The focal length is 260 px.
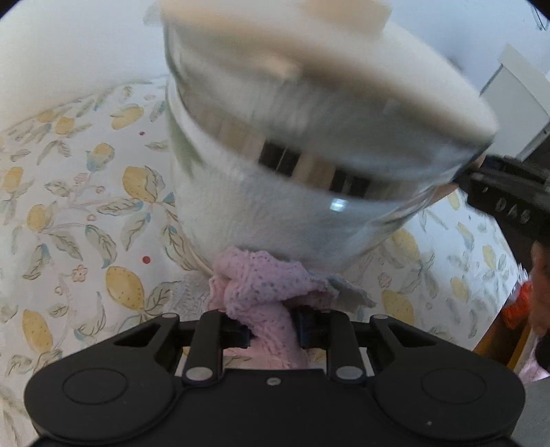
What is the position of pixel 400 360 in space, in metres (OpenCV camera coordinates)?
(0.036, 0.035, 0.061)

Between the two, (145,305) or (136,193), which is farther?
(136,193)

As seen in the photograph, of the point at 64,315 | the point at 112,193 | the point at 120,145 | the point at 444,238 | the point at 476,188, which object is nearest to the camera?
the point at 476,188

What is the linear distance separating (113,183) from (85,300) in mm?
108

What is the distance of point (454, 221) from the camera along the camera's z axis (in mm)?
298

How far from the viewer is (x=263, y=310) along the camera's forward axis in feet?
0.34

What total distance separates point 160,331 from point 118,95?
328 millimetres

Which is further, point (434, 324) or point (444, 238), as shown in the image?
point (444, 238)

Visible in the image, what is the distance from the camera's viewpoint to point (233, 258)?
11.0cm

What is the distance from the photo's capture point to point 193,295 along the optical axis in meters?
0.18

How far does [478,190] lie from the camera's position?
10.7 centimetres

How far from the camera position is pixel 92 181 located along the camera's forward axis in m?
0.20

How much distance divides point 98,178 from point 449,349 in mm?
276

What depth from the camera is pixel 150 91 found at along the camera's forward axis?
27.0cm

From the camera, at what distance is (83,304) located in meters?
0.15

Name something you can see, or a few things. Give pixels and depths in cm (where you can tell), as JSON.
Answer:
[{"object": "glass container", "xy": [303, 193]}, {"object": "pink cloth", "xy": [261, 285], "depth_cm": 10.0}]

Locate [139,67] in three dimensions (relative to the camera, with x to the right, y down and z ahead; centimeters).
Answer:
(-18.9, -23.5, 26.7)

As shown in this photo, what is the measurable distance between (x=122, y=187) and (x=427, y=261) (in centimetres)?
32.1
